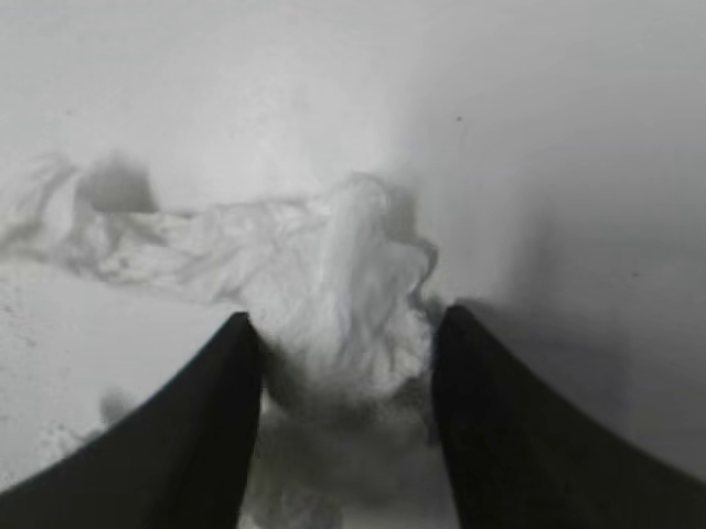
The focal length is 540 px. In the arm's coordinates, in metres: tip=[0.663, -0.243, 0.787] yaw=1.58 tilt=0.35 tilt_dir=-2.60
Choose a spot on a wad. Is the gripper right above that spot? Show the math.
Wad: at (331, 287)
Where the gripper would land: (350, 357)
Gap right in the image ≈ -0.002 m
Gap up in the image ≈ 0.019 m
Image right, in the arm's axes = (cos(yaw), sin(yaw)) = (cos(1.58), sin(1.58)) = (-0.009, 1.000)
Image up, in the arm's axes = (-sin(yaw), cos(yaw)) = (-1.000, -0.009)
Move = gap right · image right + gap up · image up = -0.002 · (-0.009, 1.000) + 0.019 · (-1.000, -0.009) = (-0.019, -0.002) m
New position = tip + move = (0.663, -0.243) + (-0.019, -0.002) = (0.644, -0.245) m
Distance to move = √((-0.019)² + (-0.002)²) = 0.019 m
Lined up (within 0.02 m)? 0.019 < 0.02, so yes
